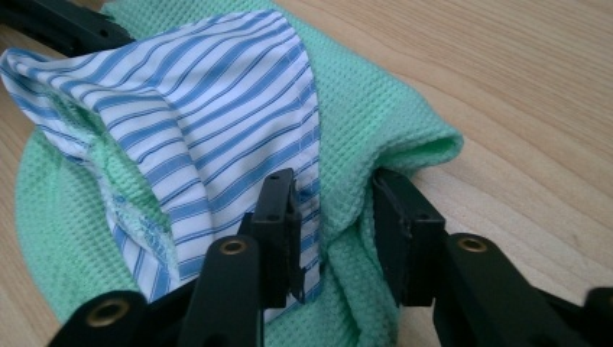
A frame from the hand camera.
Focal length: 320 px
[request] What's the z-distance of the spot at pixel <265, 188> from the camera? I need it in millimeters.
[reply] I'd estimate 84 millimeters.
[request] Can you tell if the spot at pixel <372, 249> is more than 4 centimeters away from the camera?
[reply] yes
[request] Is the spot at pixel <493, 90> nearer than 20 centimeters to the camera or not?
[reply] yes
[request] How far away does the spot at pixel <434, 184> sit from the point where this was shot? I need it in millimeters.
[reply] It's about 117 millimeters away.
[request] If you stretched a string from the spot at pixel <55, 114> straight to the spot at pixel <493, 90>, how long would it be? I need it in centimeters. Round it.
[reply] 17 centimeters
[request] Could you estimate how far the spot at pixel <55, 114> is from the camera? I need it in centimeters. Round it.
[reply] Around 10 centimeters.
